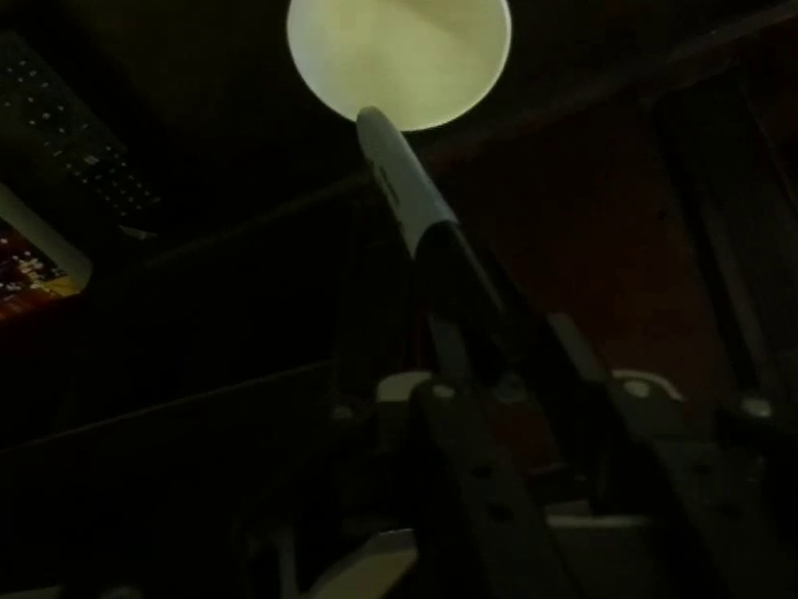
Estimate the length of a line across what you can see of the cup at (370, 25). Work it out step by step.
Actual size: about 8.8 cm
Endpoints: (285, 25), (512, 25)
Apparent size = 512 - 285 = 227 px
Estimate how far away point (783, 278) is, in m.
0.298
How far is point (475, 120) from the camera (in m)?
0.449
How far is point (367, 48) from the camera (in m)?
0.321
